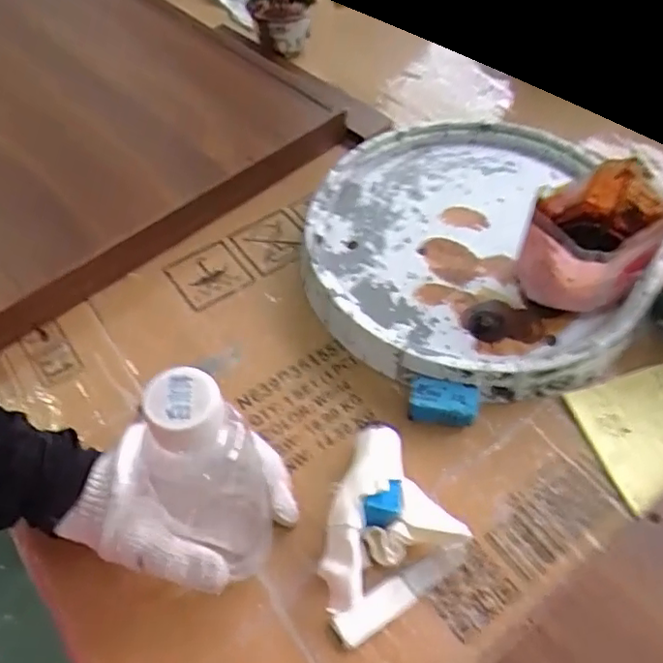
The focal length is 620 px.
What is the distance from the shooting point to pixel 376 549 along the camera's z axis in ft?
1.274

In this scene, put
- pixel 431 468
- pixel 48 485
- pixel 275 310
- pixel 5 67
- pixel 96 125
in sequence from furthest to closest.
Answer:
pixel 5 67 → pixel 96 125 → pixel 275 310 → pixel 431 468 → pixel 48 485

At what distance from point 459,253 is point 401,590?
26.9 centimetres

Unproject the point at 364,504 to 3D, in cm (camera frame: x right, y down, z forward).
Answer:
(2.1, 10.8, 38.3)

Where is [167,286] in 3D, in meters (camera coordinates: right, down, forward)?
(-0.142, -0.039, 0.540)

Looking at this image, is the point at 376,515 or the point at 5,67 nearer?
the point at 376,515

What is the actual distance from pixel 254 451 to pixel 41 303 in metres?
0.233

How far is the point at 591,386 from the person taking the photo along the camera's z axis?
457mm

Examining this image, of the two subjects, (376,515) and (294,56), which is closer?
(376,515)

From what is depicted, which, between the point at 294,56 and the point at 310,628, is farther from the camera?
the point at 294,56

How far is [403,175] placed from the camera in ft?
1.850

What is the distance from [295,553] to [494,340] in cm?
21.1

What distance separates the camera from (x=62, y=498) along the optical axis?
0.364m

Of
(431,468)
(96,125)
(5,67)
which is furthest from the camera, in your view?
(5,67)

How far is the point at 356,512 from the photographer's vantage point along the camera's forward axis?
1.255 ft

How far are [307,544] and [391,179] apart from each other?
1.065 feet

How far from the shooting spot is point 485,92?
0.638 metres

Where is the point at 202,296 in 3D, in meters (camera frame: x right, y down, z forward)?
(-0.110, -0.030, 0.531)

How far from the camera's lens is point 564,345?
0.451 metres

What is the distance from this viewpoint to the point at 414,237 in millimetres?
520

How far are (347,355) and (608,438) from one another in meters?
0.200

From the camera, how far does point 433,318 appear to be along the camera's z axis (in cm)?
47.7

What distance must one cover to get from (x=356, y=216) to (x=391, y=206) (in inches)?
1.26
